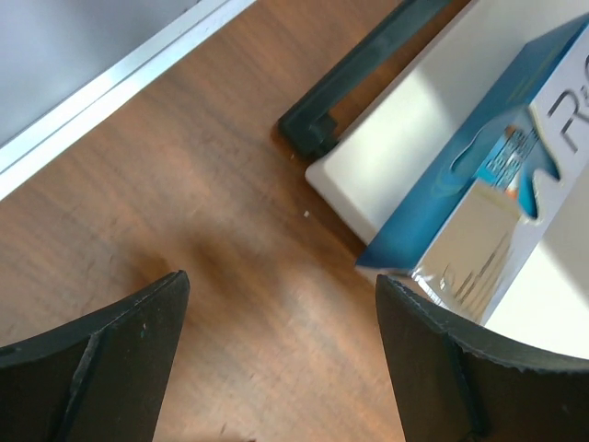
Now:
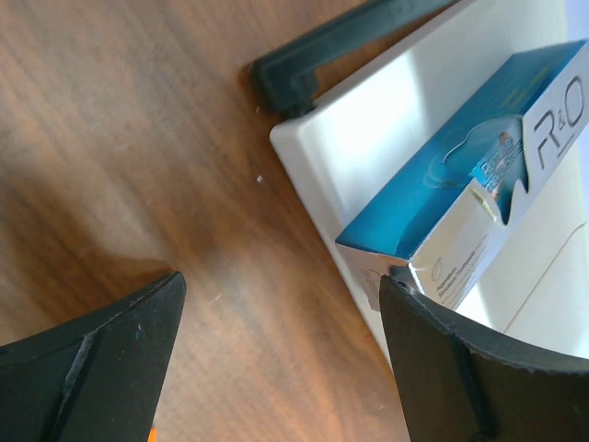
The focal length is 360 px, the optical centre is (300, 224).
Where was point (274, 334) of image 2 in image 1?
[350, 351]
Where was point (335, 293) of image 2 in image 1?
hidden
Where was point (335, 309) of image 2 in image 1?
hidden
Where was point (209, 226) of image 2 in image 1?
[271, 263]
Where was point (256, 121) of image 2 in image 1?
[292, 166]
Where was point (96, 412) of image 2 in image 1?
on the gripper
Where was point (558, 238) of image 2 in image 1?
out of view
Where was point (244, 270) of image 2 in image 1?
[309, 295]
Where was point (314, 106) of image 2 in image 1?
[337, 141]
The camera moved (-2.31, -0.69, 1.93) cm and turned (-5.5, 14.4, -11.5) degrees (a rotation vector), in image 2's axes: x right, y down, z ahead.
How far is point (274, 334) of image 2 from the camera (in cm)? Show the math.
Match in image 1: (350, 351)
Lens distortion: small
Corrected for the turn = (350, 351) rotated by (5.5, -14.4, 11.5) degrees = (237, 312)
Parallax in x = 237 - 274 = -37 px
Pixels from centre = 237 - 300 = -63 px
Depth = (focal length * move right - pixels from centre * move ahead) / parallax = (360 * (-2.31) - (-63) * 1.93) / (-37) = (-831.6 - (-121.59)) / (-37) = -710.01 / (-37) = 19.2 cm
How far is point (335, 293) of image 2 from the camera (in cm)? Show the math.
Match in image 1: hidden, so can't triangulate
Estimated depth: about 21.0 cm
